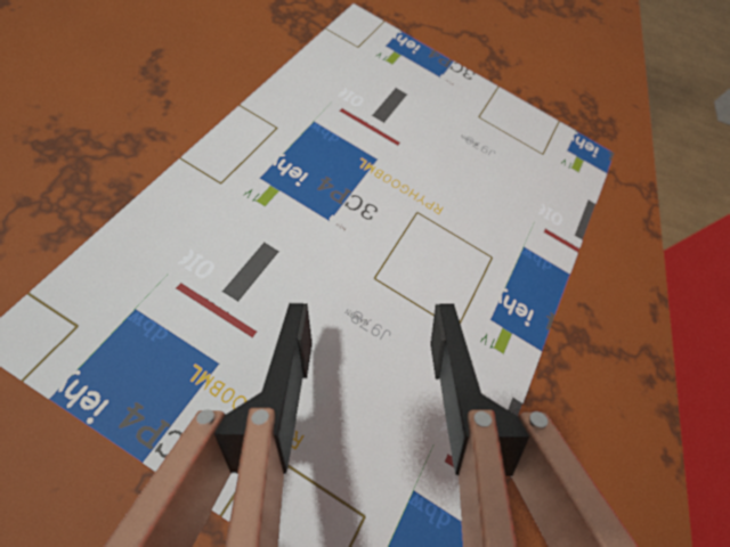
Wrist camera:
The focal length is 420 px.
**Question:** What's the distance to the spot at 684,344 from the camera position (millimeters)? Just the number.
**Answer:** 619

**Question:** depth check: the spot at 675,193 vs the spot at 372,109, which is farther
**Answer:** spot at 675,193

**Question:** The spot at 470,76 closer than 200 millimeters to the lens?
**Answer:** No.

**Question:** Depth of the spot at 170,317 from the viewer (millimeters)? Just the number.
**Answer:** 183

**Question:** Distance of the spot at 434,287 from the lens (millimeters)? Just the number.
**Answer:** 214

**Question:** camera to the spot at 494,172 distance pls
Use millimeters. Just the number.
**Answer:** 255

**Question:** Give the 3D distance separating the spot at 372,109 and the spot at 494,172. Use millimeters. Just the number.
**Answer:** 85

